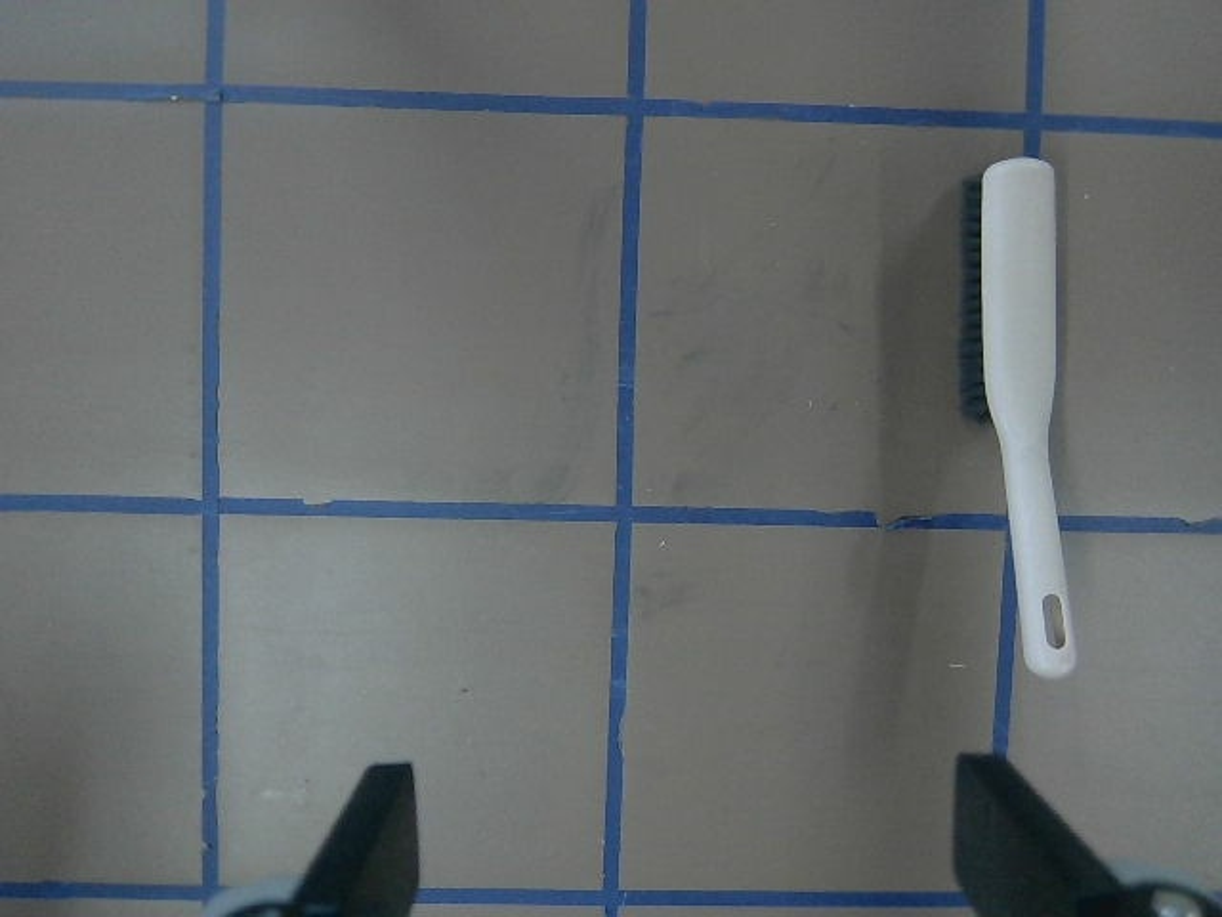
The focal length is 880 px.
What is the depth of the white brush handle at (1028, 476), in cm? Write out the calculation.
Real span: about 28.0 cm
Edges: (1014, 159), (1037, 672)
Apparent span = sqrt((1037 - 1014)^2 + (672 - 159)^2) = 514 px
Distance = focal length * real span / apparent span = 880 * 28.0 / 514 = 47.9 cm
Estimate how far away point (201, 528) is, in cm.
52.6
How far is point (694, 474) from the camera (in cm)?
53.4
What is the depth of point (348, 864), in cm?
11.4
